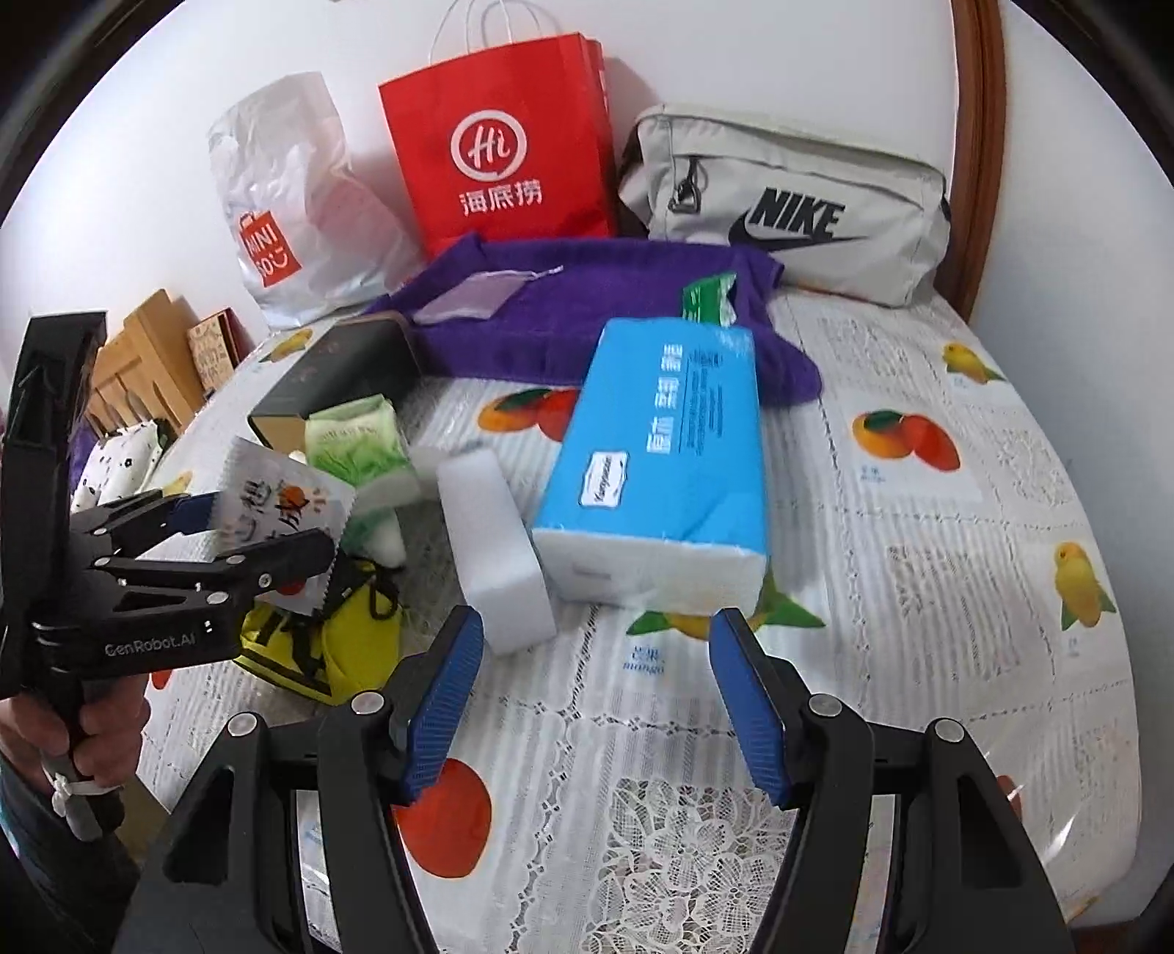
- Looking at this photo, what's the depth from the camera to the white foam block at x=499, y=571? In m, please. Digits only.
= 0.158
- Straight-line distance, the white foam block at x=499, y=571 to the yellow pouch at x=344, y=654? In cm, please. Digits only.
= 8.6
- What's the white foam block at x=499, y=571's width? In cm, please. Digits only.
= 3.0
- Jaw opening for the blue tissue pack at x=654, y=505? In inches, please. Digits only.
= 3.3
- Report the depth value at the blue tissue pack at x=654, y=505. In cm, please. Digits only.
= 16.4
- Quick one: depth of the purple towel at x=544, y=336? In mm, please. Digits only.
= 289
